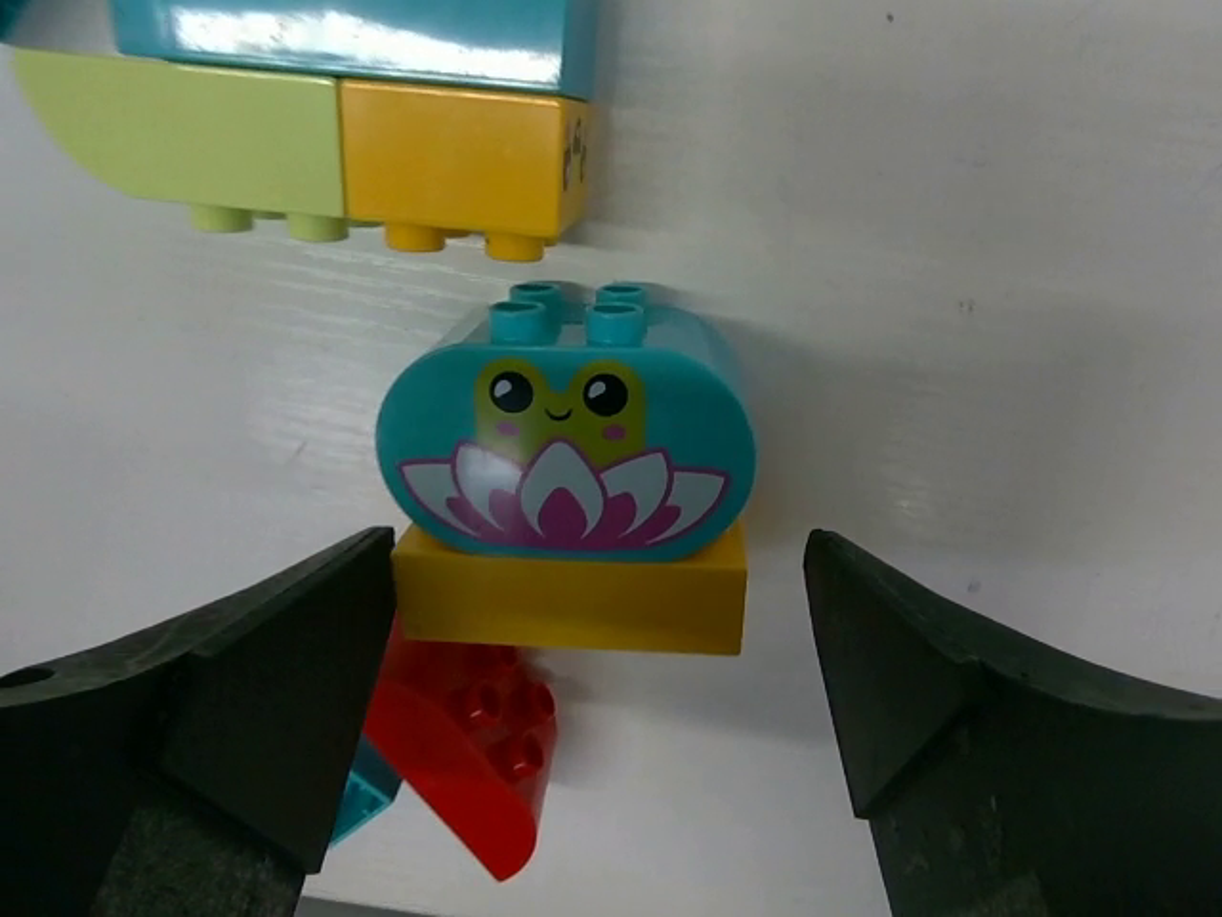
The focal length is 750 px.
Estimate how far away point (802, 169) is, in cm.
13.2
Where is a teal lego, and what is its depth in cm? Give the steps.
Location: (566, 428)
Edge pixels: (379, 422), (747, 422)
Apparent size = 747 - 379 = 368 px
Physical size ≈ 5.9 cm
Distance = focal length * physical size / apparent size = 750 * 5.9 / 368 = 12.0 cm
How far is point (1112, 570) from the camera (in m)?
0.16
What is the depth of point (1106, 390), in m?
0.14
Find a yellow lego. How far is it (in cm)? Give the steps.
Location: (680, 606)
Edge pixels: (398, 594), (746, 588)
Apparent size = sqrt((746 - 398)^2 + (594 - 588)^2) = 348 px
Physical size ≈ 6.2 cm
Distance = focal length * physical size / apparent size = 750 * 6.2 / 348 = 13.4 cm
